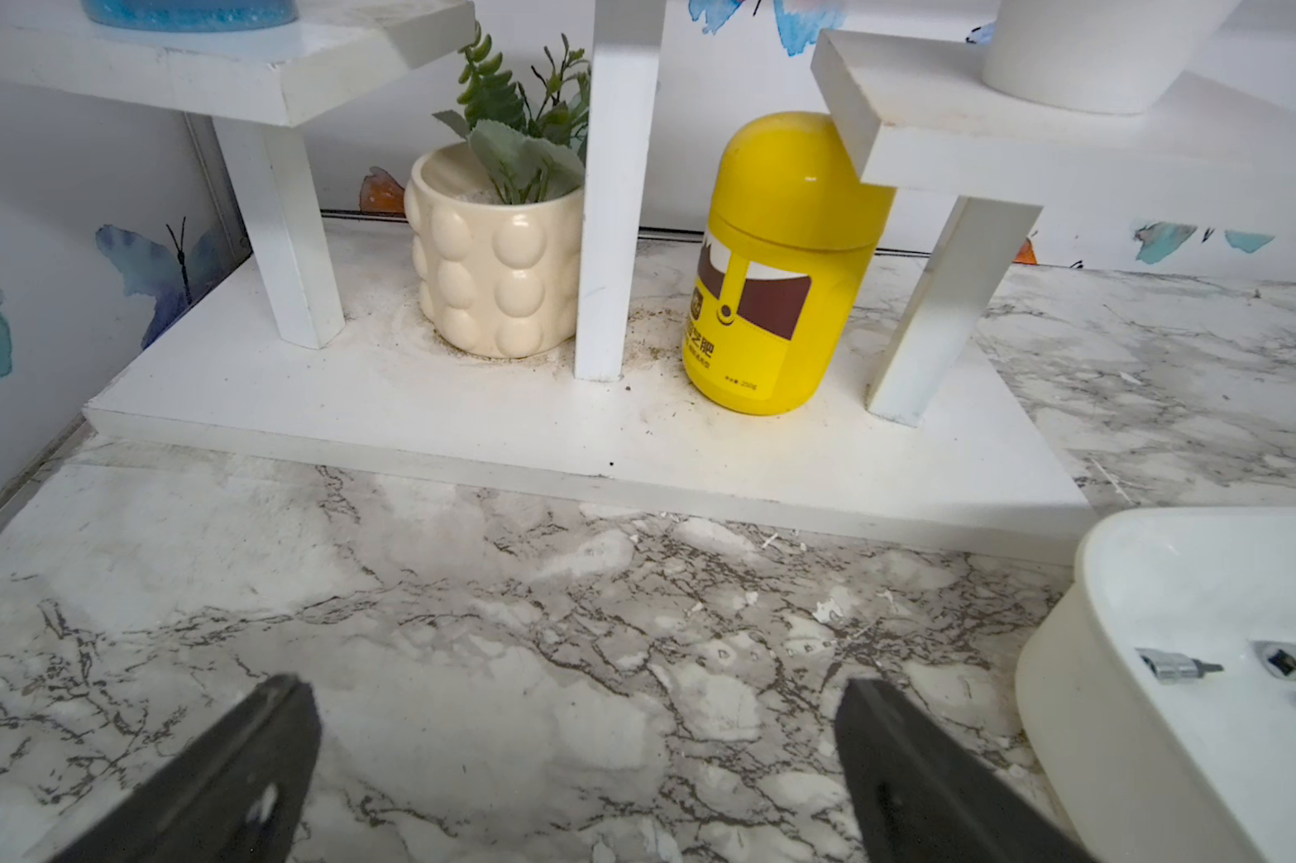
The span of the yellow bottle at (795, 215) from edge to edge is 6.7 cm.
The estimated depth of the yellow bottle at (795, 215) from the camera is 21.5 cm.
